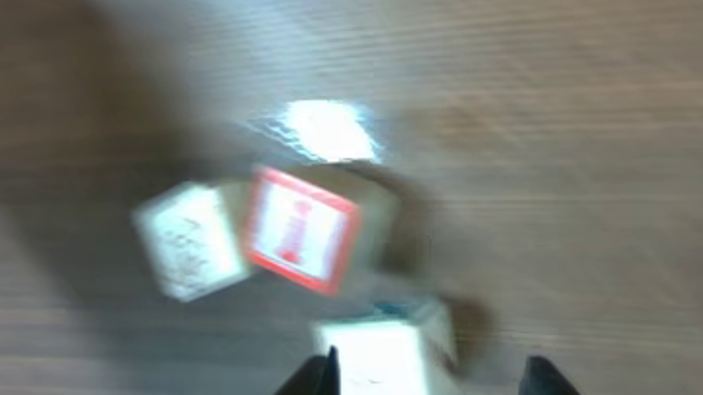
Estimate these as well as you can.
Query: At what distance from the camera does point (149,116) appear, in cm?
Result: I'd say 24.3 centimeters.
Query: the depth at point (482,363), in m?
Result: Approximately 0.201 meters.
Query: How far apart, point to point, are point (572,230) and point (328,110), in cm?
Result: Straight line: 8.9 centimeters.
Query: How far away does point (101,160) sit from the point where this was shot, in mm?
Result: Its depth is about 255 millimeters.
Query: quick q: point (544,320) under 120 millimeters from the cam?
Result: No.
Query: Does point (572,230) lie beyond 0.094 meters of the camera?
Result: Yes.
